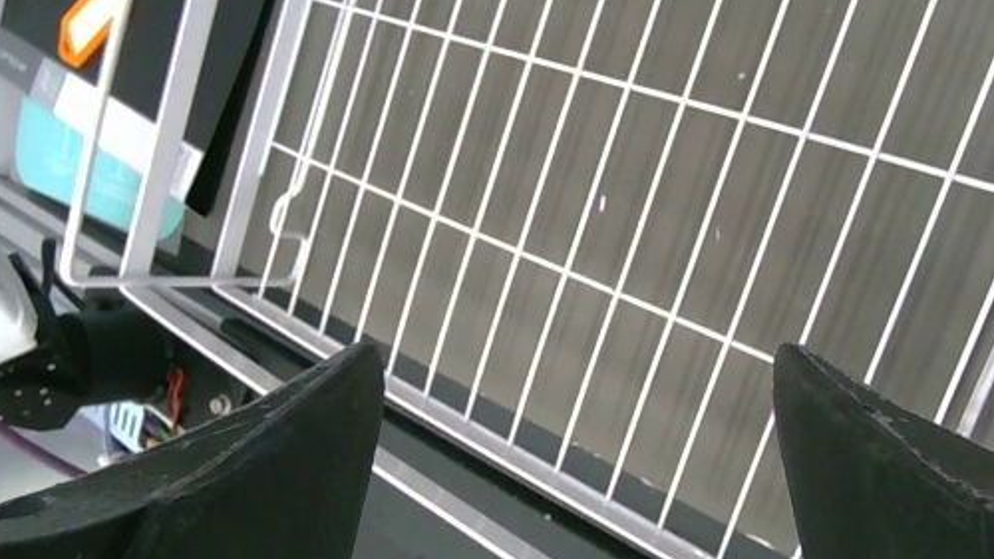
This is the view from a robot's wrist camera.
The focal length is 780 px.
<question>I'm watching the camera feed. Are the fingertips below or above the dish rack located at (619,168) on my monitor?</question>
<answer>Below</answer>
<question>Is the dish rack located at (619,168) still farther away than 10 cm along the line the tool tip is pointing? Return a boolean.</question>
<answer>True</answer>
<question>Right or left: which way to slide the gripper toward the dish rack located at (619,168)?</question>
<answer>Right</answer>
